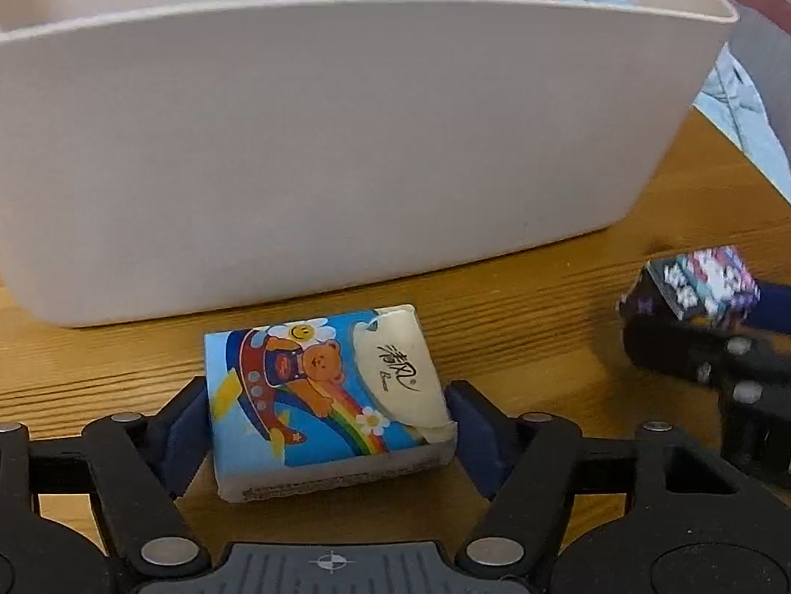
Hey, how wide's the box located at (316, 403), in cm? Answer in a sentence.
The real-world width of the box located at (316, 403) is close to 5.8 centimetres.
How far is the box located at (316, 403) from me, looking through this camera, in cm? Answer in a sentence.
The distance between the lens and the box located at (316, 403) is 13.1 centimetres.
